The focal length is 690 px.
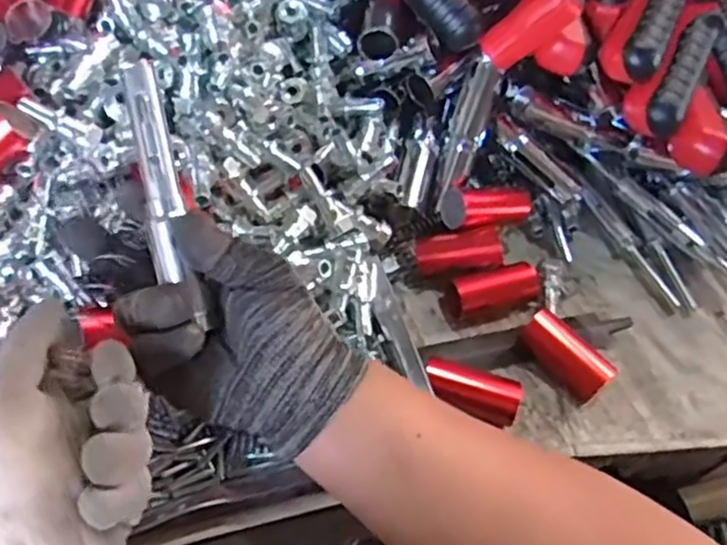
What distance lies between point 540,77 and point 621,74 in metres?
0.082

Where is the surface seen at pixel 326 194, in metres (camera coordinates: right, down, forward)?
(-0.025, -0.053, 0.467)

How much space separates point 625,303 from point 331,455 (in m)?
0.293

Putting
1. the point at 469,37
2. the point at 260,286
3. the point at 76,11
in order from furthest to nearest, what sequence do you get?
1. the point at 469,37
2. the point at 76,11
3. the point at 260,286

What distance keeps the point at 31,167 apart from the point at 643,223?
1.478 ft

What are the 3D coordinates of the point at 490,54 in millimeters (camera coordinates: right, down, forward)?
(96, -165, 525)

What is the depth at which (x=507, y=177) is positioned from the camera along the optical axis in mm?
583

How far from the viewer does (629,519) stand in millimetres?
320

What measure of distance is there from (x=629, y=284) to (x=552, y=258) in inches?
2.41

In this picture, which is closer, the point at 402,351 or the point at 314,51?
the point at 402,351

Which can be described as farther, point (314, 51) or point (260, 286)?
point (314, 51)

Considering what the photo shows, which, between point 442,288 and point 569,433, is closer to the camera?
point 569,433

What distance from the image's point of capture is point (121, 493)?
279 millimetres

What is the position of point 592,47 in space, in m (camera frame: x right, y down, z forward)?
(0.174, -0.172, 0.535)

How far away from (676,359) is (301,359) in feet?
0.996

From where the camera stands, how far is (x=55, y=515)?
275 millimetres

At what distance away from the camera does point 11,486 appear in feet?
0.866

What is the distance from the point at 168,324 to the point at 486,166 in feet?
1.156

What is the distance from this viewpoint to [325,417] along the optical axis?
1.089 ft

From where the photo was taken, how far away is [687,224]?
0.541 meters

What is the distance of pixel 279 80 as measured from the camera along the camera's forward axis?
0.498 meters

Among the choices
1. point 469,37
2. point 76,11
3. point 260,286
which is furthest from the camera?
point 469,37

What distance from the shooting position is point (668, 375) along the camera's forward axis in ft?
1.643
